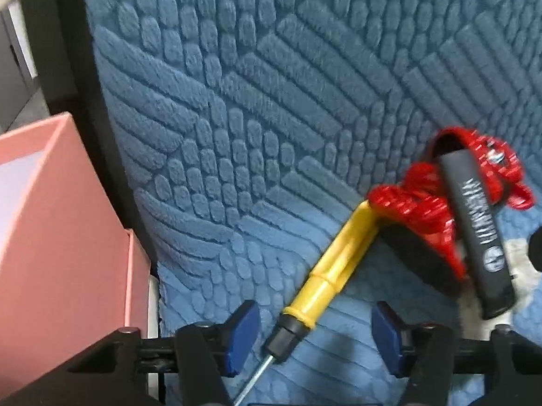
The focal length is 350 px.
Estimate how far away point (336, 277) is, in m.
0.198
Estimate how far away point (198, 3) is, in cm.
11.6
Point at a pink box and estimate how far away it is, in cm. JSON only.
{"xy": [69, 276], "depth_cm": 11.5}
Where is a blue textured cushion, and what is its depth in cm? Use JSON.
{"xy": [274, 76], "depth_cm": 15.0}
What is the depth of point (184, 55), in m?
0.130
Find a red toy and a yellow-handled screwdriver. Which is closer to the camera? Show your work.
Red toy: pixel (416, 203), depth ≈ 17.1 cm
Yellow-handled screwdriver: pixel (328, 276), depth ≈ 19.7 cm
Compare the depths: 17.1 < 19.7
Answer: red toy
